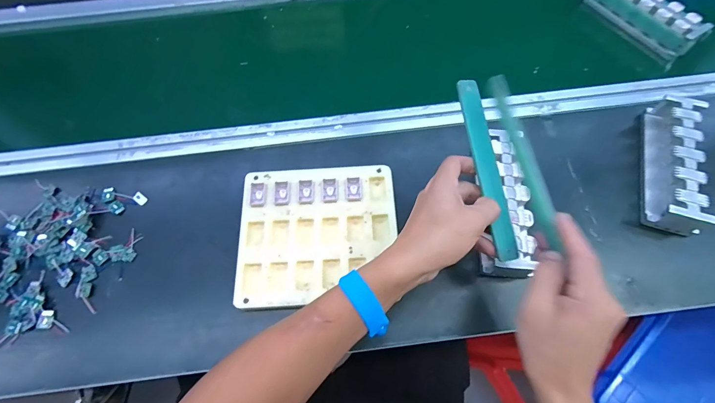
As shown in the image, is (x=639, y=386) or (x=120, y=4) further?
(x=120, y=4)

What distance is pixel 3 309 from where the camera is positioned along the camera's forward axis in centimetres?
42.8

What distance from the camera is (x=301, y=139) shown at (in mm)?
522

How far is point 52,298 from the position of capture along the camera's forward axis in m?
0.431

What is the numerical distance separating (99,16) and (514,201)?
0.846m

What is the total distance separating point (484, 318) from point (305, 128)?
14.37 inches

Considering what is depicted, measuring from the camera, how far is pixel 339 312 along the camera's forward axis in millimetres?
297

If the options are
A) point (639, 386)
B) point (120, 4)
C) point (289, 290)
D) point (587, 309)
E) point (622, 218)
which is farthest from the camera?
point (120, 4)

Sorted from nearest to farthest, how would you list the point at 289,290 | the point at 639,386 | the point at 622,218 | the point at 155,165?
the point at 289,290
the point at 622,218
the point at 155,165
the point at 639,386

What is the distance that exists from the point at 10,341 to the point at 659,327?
933mm

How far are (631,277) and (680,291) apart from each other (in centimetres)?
5.3

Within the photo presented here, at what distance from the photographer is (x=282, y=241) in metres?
0.435

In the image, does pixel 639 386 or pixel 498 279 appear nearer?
pixel 498 279

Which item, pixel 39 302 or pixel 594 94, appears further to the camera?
pixel 594 94

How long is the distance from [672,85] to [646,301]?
1.228 ft

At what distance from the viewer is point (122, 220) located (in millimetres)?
472

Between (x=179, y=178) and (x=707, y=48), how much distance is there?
4.530 ft

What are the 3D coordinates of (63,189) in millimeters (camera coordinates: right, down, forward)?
(-428, -18, 495)

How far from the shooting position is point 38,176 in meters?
0.496

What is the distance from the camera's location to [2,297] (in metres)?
0.434

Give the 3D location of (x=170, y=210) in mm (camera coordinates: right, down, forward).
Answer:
(-265, 13, 485)

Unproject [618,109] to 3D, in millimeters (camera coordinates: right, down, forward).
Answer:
(407, -143, 534)

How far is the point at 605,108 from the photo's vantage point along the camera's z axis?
1.754 ft
